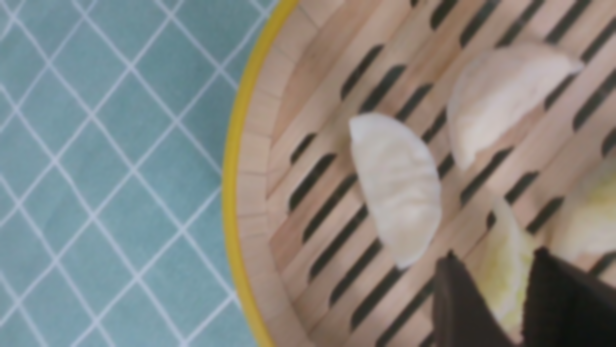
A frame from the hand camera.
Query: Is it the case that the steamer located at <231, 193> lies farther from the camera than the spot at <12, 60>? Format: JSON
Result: {"answer": false}
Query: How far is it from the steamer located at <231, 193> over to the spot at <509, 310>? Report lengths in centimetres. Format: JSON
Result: {"answer_cm": 12.1}
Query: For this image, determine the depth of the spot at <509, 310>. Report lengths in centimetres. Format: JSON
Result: {"answer_cm": 17.9}
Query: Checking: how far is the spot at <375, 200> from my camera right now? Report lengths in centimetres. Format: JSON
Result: {"answer_cm": 19.3}
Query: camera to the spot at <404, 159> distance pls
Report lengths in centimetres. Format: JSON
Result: {"answer_cm": 19.2}
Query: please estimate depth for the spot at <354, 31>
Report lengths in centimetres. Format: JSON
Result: {"answer_cm": 20.9}
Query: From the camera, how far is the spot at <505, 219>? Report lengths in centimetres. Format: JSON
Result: {"answer_cm": 18.3}
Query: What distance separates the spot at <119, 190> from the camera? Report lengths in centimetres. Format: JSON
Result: {"answer_cm": 28.7}
